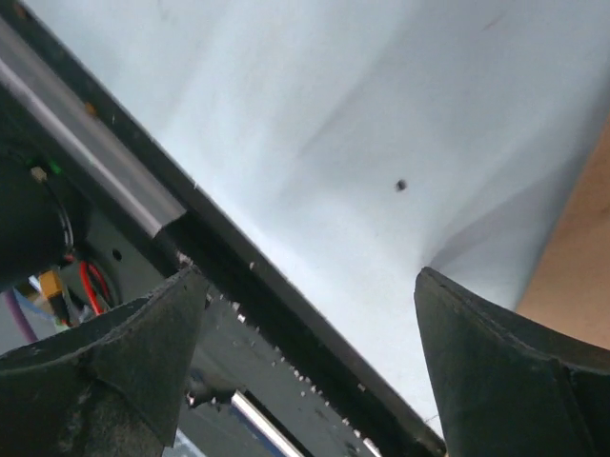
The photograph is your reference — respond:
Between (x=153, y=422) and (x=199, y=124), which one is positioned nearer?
(x=153, y=422)

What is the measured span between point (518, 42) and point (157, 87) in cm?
12.9

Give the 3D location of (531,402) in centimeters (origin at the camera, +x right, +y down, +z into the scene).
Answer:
(4.0, 3.1, 7.1)

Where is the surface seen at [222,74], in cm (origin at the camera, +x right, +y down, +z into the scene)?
(-3.0, -5.6, 15.0)

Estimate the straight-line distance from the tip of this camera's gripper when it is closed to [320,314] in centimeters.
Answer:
3.9

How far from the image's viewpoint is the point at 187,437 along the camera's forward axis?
0.27m

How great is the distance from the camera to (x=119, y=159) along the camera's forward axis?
20.0 centimetres

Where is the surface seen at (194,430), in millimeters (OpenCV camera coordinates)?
(-70, 128, 260)

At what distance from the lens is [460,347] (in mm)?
104

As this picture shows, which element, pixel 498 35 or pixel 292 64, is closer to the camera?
pixel 498 35

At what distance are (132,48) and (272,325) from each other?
0.441 ft

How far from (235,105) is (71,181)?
9.6cm

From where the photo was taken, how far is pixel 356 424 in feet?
0.66

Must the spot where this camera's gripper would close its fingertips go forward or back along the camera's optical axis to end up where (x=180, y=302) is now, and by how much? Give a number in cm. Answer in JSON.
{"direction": "back", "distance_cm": 2.8}

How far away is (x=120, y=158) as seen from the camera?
0.20 meters

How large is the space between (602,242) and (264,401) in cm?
17.5

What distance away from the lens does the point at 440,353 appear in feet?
0.39

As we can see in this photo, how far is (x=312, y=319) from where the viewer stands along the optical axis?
19.1cm

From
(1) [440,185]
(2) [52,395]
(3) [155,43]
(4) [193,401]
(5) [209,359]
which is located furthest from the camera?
(4) [193,401]

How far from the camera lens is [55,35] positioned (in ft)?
0.57

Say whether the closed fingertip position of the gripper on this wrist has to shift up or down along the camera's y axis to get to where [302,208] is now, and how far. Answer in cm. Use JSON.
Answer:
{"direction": "up", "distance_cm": 2.5}

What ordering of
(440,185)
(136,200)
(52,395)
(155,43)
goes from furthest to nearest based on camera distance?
(136,200) > (155,43) > (440,185) > (52,395)

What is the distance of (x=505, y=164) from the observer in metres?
0.12

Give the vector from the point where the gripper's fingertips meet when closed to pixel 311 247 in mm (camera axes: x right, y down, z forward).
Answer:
(1, -9, 18)

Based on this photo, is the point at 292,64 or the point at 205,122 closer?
the point at 292,64

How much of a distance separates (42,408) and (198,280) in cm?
8.1
